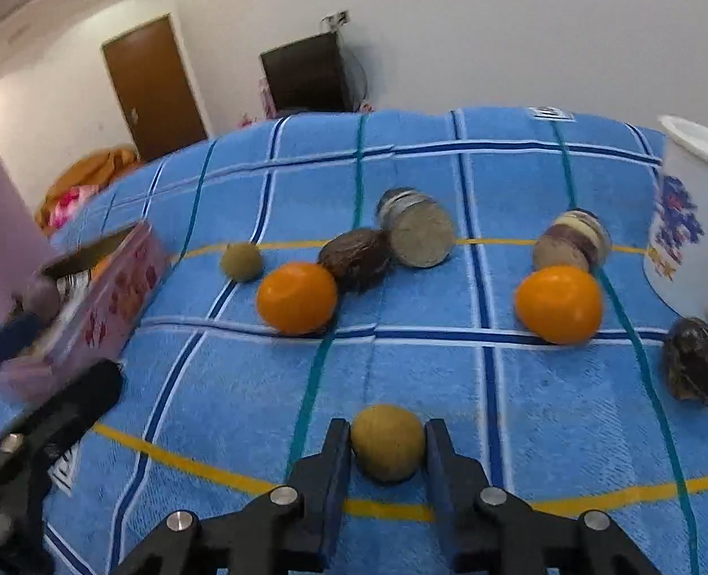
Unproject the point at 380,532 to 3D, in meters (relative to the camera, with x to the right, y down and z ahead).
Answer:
(0.007, 0.081, 0.095)

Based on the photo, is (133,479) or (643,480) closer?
(643,480)

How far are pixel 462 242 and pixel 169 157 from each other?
0.33 metres

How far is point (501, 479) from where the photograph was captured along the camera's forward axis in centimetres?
9.8

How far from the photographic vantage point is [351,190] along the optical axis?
25.3 centimetres

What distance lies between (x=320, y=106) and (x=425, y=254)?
1781 millimetres

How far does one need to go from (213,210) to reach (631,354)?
12.46 inches

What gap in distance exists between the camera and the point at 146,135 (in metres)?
3.33

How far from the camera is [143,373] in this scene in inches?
6.85

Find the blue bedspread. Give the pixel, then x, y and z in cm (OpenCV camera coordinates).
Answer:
(551,403), at (7.7, 4.4, 11.6)

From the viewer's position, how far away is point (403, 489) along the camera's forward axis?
10.5 cm

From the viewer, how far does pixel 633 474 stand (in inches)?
3.18

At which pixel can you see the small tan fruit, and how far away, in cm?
(387, 449), 10.1 cm

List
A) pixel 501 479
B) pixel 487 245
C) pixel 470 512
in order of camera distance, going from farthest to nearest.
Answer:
pixel 487 245
pixel 501 479
pixel 470 512

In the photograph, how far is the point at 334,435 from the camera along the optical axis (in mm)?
102

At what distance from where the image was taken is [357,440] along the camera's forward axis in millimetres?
107

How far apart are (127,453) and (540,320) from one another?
8.11 inches

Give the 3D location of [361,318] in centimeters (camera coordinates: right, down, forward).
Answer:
(0.4, 1.5, 17.3)

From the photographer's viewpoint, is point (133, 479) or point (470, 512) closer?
point (470, 512)
